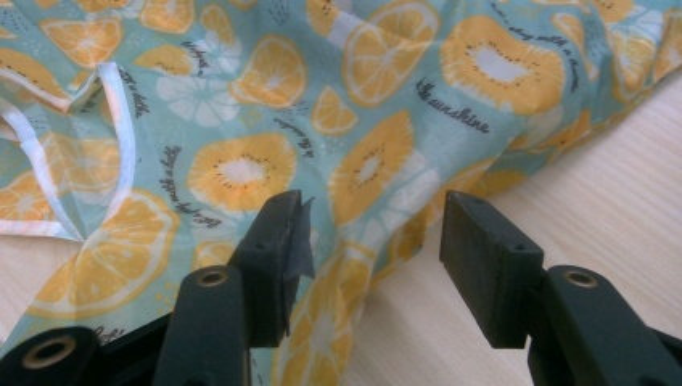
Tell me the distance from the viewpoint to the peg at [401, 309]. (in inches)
This photo doesn't show any peg.
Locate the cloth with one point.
[338, 121]
